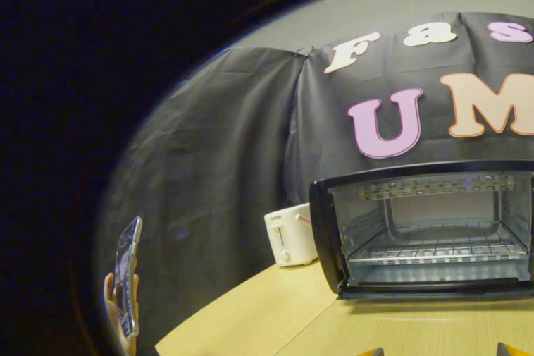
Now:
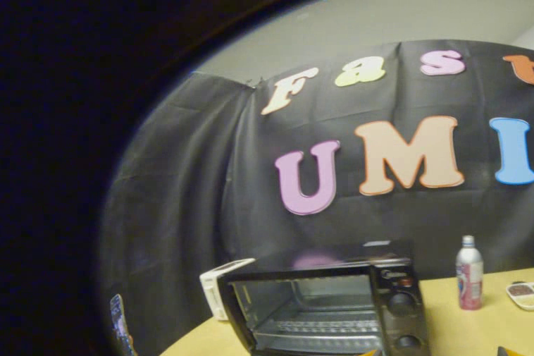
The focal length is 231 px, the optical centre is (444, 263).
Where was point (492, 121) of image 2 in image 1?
out of view
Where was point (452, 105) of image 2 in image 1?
[531, 66]
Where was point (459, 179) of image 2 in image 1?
out of view
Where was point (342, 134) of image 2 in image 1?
[422, 84]
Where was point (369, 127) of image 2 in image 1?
[454, 77]
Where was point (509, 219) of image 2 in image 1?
out of view
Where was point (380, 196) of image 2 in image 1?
[470, 139]
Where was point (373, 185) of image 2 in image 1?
[463, 128]
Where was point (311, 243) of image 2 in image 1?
hidden
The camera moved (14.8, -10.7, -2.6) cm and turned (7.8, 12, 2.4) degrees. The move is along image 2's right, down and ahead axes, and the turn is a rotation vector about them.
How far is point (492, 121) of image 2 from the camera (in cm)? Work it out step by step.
In image 1: out of view, so can't triangulate
Depth ≈ 67.2 cm
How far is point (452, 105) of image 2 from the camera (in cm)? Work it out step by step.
In image 1: (531, 66)
Lens distortion: too large to triangulate
Depth ≈ 65.4 cm
